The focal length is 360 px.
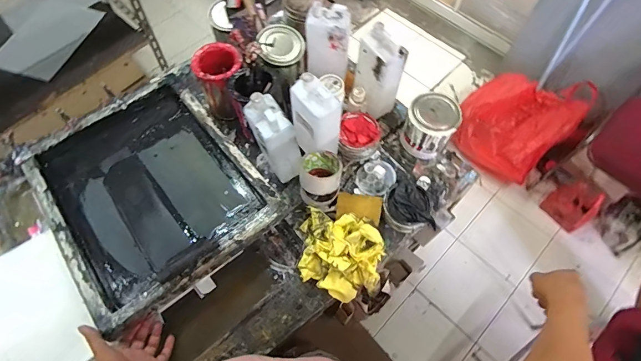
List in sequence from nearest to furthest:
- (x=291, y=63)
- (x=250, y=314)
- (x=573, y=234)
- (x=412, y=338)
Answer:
(x=250, y=314)
(x=291, y=63)
(x=412, y=338)
(x=573, y=234)

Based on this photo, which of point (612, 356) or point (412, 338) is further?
point (412, 338)

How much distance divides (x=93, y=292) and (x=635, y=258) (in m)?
1.942

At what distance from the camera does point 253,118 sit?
68.3 cm

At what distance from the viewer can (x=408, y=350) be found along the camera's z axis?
4.713 ft

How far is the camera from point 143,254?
769 millimetres

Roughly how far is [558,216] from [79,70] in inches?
84.64

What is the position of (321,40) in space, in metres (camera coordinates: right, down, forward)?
(0.003, -0.319, 0.835)

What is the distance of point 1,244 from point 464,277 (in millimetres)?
1558

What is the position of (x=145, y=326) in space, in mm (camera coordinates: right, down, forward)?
(-333, 276, 691)

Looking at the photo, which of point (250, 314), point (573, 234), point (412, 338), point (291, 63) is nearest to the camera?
point (250, 314)

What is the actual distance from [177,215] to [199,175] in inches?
3.98

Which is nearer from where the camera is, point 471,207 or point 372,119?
point 372,119

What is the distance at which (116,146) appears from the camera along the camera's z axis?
893 mm

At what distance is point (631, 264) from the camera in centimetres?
153.9

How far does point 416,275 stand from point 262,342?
3.275 feet

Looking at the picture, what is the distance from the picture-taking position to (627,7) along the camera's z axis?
4.725ft

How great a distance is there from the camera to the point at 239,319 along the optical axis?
734 millimetres

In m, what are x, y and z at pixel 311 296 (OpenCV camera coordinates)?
(-0.019, 0.235, 0.741)

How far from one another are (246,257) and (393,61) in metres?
0.514

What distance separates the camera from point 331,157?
0.783 meters

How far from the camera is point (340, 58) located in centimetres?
88.7

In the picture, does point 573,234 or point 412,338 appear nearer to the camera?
point 412,338
